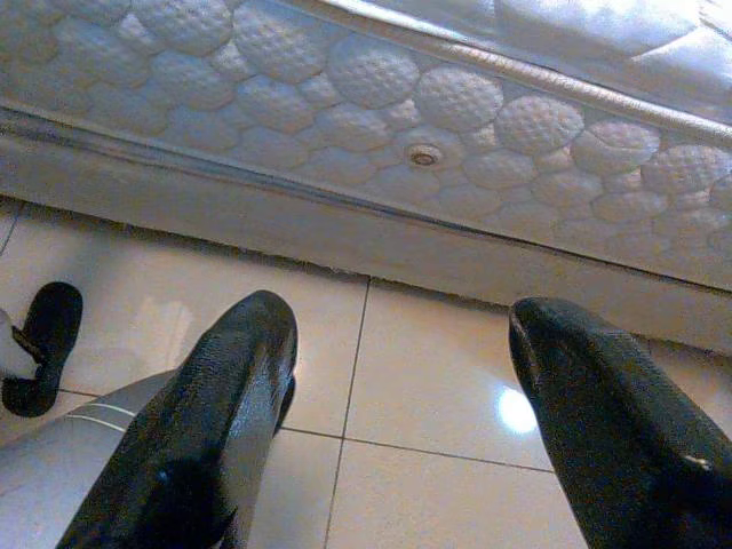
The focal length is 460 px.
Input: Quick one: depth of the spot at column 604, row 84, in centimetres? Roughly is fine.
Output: 33 centimetres
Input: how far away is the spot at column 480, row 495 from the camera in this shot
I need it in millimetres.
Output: 687 millimetres
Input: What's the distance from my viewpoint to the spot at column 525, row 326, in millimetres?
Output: 94 millimetres
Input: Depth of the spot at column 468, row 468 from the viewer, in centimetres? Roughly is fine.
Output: 70 centimetres
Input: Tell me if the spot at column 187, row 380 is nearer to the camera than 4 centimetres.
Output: No
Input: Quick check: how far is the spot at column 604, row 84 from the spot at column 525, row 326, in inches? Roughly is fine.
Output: 12 inches
